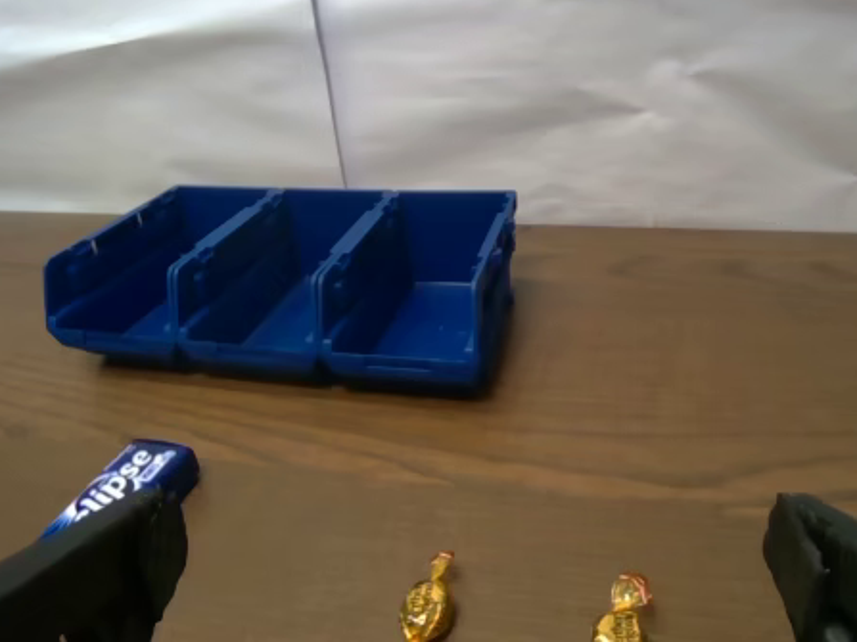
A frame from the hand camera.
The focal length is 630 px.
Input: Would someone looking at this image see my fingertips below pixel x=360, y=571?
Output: no
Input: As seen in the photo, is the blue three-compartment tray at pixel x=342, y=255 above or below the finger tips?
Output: above
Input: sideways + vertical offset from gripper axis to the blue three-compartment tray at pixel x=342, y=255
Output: 0.093 m left, 0.087 m down
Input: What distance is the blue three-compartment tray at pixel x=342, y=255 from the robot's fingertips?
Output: 0.313 m
